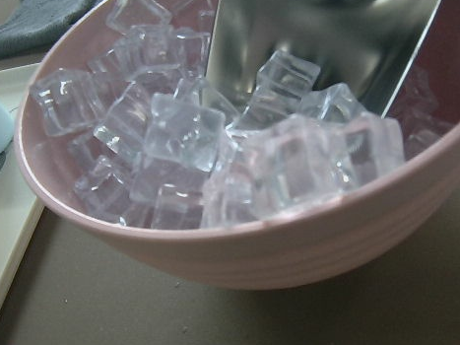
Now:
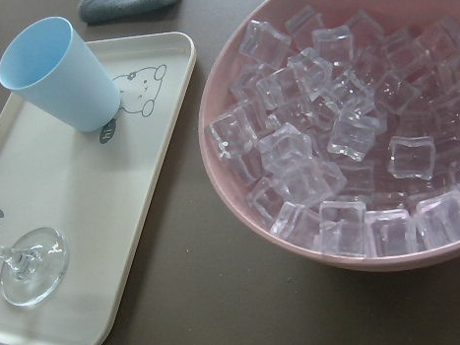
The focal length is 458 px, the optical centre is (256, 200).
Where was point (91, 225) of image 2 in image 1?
out of view
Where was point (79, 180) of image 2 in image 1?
out of view
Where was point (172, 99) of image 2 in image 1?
hidden
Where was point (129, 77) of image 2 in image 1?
hidden
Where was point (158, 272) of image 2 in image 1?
[26, 330]
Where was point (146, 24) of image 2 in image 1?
hidden
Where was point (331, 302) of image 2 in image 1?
out of view
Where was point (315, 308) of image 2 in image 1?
out of view
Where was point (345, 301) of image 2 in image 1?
out of view
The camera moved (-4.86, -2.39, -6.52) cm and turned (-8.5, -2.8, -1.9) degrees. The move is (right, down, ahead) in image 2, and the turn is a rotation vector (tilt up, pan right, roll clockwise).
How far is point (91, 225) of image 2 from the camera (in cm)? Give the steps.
Match in image 1: out of view, so can't triangulate
Estimated depth ≈ 38.9 cm
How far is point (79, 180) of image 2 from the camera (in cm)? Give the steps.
Match in image 1: out of view, so can't triangulate
Estimated depth ≈ 41.6 cm
